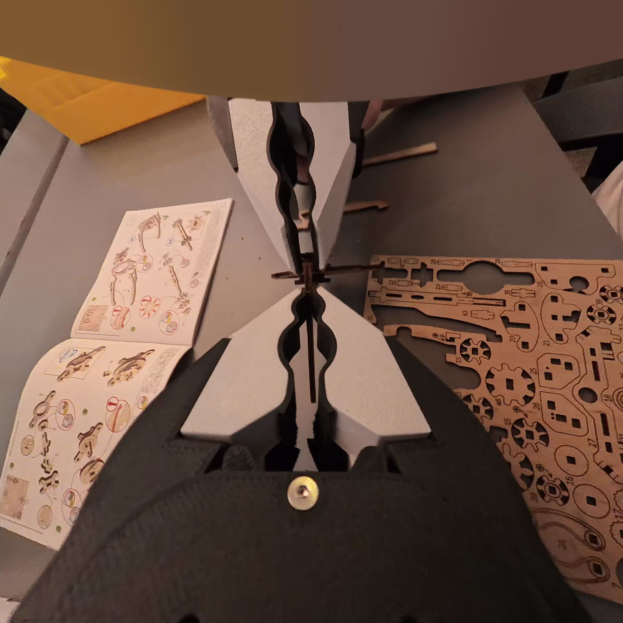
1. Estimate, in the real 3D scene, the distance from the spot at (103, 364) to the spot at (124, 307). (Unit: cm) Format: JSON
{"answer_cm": 5.9}
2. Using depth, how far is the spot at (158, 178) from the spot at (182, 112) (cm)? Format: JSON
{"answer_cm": 12.3}
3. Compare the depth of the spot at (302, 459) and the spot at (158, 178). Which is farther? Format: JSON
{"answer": "spot at (158, 178)"}
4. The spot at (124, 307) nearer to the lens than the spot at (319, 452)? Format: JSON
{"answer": false}
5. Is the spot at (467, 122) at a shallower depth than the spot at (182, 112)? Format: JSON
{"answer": true}
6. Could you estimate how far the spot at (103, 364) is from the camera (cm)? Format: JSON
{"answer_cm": 21.3}
